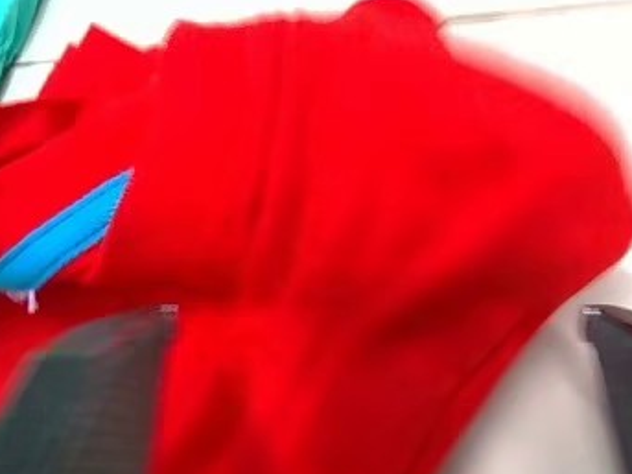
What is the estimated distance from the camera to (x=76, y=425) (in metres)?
0.067

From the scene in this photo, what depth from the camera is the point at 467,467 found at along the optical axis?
10.9 cm

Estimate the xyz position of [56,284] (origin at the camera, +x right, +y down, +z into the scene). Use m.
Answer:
(-0.053, 0.010, 0.149)

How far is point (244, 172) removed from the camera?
4.85 inches

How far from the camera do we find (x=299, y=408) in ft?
0.372

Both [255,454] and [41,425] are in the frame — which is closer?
[41,425]

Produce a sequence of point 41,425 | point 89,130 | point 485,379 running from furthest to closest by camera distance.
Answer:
point 89,130, point 485,379, point 41,425

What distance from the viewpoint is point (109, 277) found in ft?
0.437

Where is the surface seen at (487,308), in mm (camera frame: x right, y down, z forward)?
(26, 11, 109)

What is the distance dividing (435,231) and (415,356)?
20mm

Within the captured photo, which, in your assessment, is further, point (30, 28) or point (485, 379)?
point (30, 28)

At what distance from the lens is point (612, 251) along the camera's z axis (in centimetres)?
11.0

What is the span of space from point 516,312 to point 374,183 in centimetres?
3.0

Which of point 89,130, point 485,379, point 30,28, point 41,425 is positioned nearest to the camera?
point 41,425

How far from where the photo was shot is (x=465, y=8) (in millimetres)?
179

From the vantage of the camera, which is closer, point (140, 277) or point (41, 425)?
point (41, 425)

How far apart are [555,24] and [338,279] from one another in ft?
0.274

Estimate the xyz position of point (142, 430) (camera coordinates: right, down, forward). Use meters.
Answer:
(-0.021, 0.024, 0.088)

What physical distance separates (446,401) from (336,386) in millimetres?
17

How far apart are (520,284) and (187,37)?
0.239ft

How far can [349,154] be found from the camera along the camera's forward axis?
0.119m

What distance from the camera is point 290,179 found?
0.394 feet

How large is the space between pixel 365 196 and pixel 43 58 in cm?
21.9
